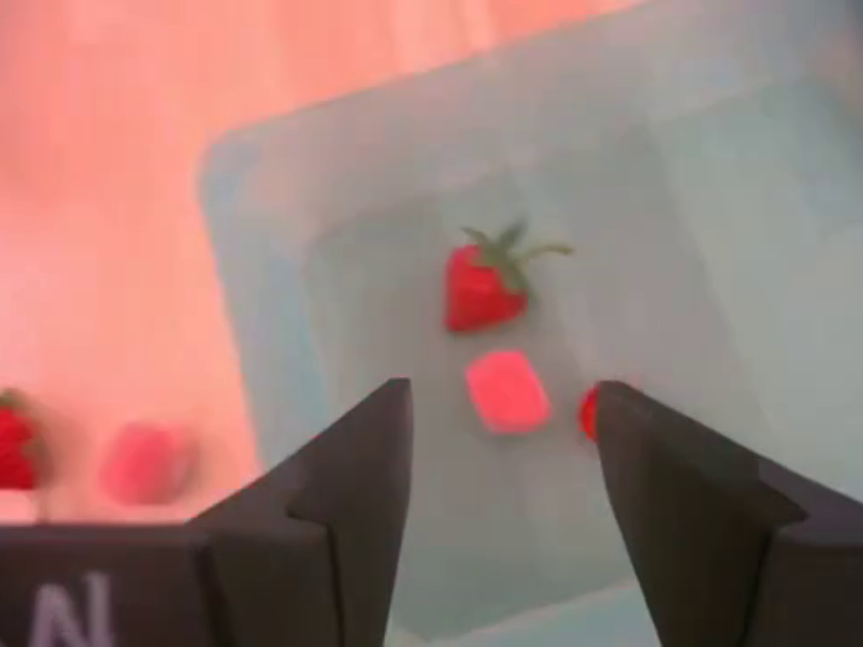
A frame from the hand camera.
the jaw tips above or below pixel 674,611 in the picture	above
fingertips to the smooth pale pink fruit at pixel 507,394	4 in
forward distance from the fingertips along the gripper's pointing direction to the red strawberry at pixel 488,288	4 in
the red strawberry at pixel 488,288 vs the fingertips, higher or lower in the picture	higher
